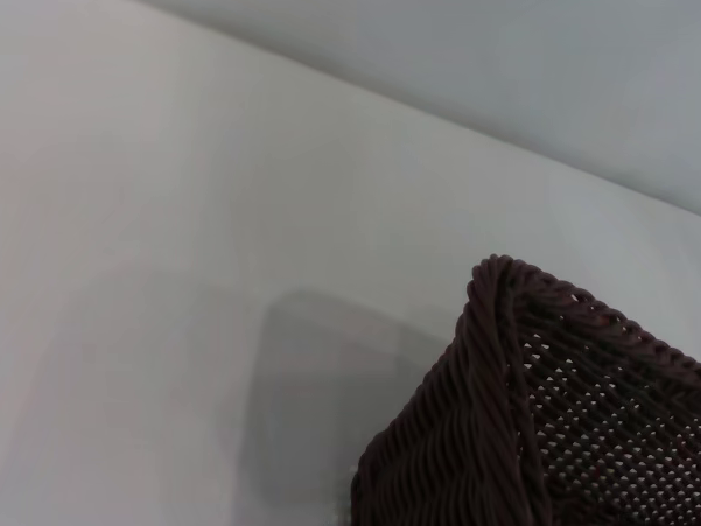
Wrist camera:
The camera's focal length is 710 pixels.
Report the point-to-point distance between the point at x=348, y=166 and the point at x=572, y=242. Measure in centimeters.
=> About 20.7 cm.
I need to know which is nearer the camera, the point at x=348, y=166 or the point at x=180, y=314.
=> The point at x=180, y=314.
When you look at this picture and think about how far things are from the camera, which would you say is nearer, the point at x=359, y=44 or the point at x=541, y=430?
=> The point at x=541, y=430.
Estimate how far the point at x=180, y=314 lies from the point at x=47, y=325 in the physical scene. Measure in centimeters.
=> About 5.4 cm.
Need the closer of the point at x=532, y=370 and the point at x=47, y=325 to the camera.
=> The point at x=47, y=325.
